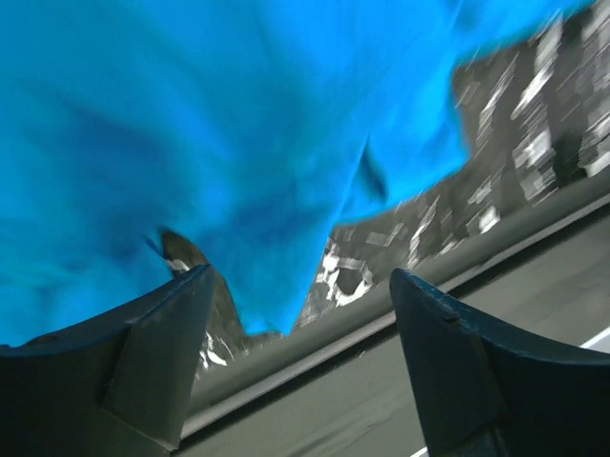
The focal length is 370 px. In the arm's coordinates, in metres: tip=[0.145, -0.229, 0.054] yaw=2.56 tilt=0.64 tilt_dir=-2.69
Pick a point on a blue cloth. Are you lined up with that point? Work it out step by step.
Blue cloth: pixel (244, 126)
Going straight down, the gripper lands at: (270, 243)
Error right in the image ~ -0.012 m
Error up in the image ~ 0.058 m
Image right, in the arm's axes = (cos(yaw), sin(yaw)) = (cos(2.56), sin(2.56)) = (-0.836, 0.549)
Image up, in the arm's axes = (-sin(yaw), cos(yaw)) = (-0.549, -0.836)
Move = error right * image right + error up * image up = -0.012 * (-0.836, 0.549) + 0.058 * (-0.549, -0.836) = (-0.022, -0.055) m
New position = tip + move = (0.145, -0.229) + (-0.022, -0.055) = (0.123, -0.284) m
Length of the move = sqrt((-0.022)**2 + (-0.055)**2) = 0.059 m
Lined up (within 0.02 m)? 0.059 >= 0.02, so no
